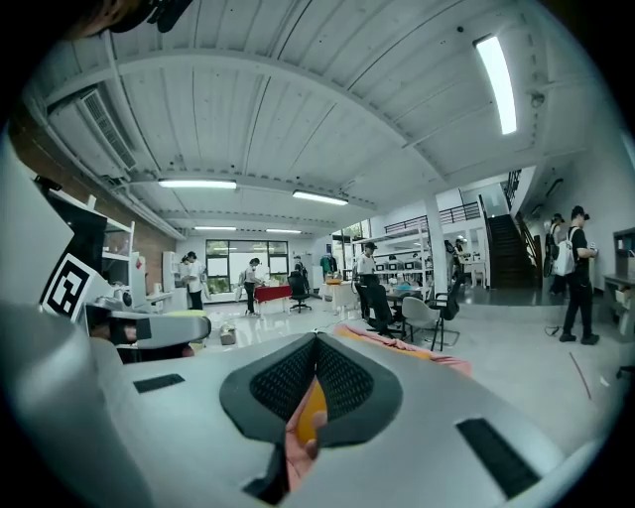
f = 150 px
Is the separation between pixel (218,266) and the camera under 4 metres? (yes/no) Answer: No
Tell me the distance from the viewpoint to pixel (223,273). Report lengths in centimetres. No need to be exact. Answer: Approximately 489 centimetres.
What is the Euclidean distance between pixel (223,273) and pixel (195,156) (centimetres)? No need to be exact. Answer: Estimated: 422 centimetres.
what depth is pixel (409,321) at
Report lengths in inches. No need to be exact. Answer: Roughly 65 inches from the viewpoint.
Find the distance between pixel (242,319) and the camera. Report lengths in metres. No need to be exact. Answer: Maybe 3.29 metres.
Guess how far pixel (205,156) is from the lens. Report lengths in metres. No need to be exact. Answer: I'd estimate 1.64 metres.
